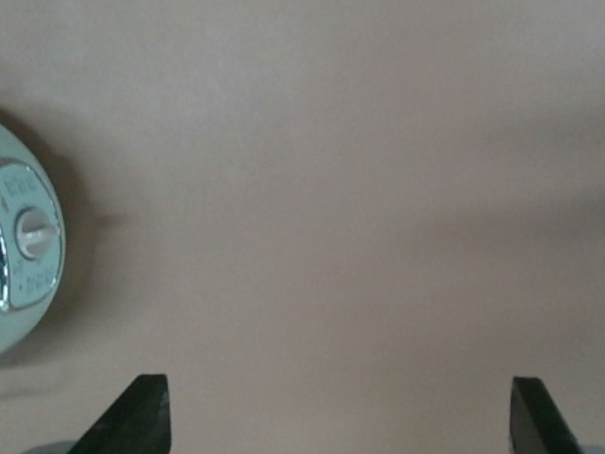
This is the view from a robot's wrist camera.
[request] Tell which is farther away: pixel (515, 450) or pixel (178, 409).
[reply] pixel (178, 409)
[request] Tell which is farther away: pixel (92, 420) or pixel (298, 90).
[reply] pixel (92, 420)
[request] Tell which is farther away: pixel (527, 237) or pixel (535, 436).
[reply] pixel (527, 237)
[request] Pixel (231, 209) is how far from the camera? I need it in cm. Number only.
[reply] 55.4
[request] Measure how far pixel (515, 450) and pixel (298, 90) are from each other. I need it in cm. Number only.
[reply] 42.6
